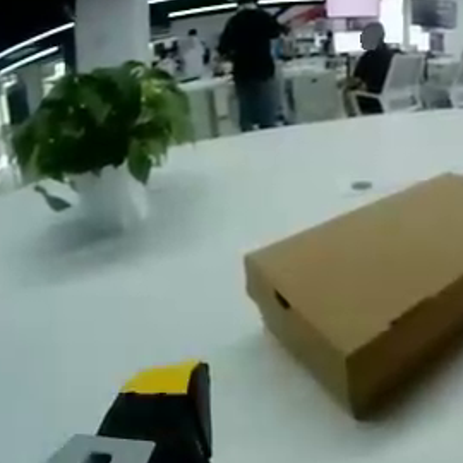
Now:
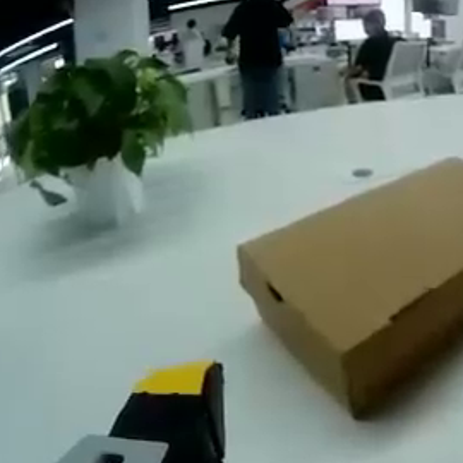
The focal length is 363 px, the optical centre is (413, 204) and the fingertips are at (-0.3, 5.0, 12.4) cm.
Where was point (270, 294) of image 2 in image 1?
[276, 301]
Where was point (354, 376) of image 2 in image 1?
[356, 379]
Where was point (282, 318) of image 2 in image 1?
[286, 323]
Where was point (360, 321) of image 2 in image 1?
[363, 327]
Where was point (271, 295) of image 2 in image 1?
[278, 302]
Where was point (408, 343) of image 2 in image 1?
[410, 348]
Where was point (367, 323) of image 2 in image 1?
[369, 328]
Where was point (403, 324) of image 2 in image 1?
[403, 330]
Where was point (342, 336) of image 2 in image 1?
[345, 341]
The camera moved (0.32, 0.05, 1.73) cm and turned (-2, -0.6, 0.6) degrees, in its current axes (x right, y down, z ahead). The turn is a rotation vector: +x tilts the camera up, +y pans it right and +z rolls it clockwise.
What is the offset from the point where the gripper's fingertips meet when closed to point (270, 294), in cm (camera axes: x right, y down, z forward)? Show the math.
In image 1: (276, 301)
Lens distortion: too large to triangulate
Depth ≈ 25.8 cm
Right of the camera ≈ -11.0 cm
Down from the camera ≈ 6.9 cm
From the fingertips = (right, down, depth) − fingertips = (-11.0, 6.9, 25.8) − (-0.3, 5.0, 12.4) = (-10.7, 1.9, 13.4) cm
Between the fingers? no
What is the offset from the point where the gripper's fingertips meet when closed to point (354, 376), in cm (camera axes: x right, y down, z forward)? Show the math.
In image 1: (356, 379)
Lens distortion: large, but it has little effect on this depth
With the camera's turn undone = (356, 379) rotated by (2, 0.6, -0.6) degrees = (363, 364)
Disparity in y = 364 − 376 = -12 px
Pixels from centre = 364 − 204 = 160 px
Depth = (focal length × move down − pixels from centre × move ahead) / disparity = (363 × 0.05 − 160 × 1.73) / (-12) = (18.15 − 276.8) / (-12) = -258.65 / (-12) = 21.6 cm
Right of the camera ≈ -3.9 cm
Down from the camera ≈ 11.2 cm
From the fingertips = (right, down, depth) − fingertips = (-3.9, 11.2, 21.6) − (-0.3, 5.0, 12.4) = (-3.6, 6.2, 9.2) cm
Between the fingers? no
